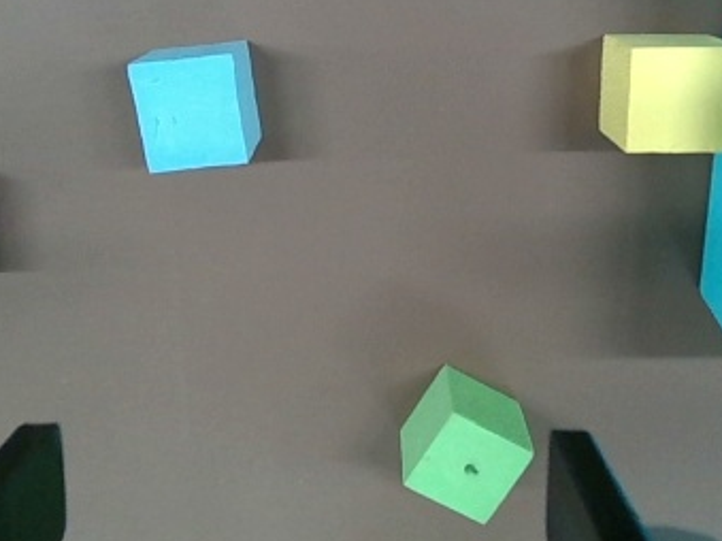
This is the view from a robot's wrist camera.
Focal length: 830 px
How far does the arm still need to advance before the fingertips are even with the green cube located at (463, 437)? No need to be exact.
33 centimetres
To grab the green cube located at (463, 437), do I steer left or right?
Right
